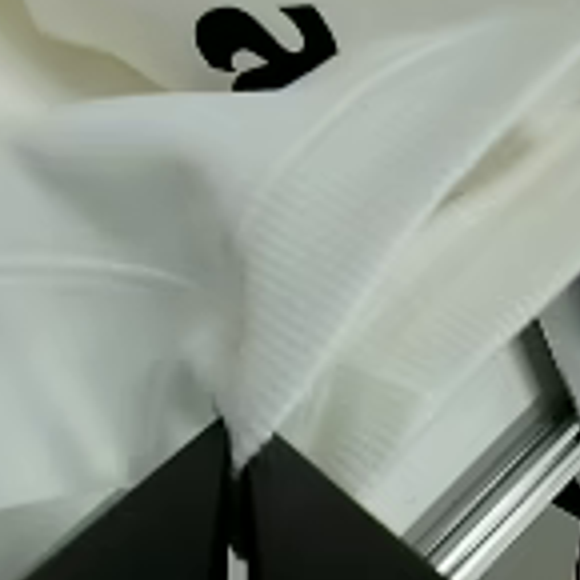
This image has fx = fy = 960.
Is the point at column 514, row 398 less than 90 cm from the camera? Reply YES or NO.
YES
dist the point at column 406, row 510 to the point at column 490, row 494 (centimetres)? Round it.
5 cm
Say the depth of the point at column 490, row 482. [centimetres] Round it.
47 cm
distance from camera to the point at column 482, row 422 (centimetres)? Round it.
46 cm
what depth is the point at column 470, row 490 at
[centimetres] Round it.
46 cm
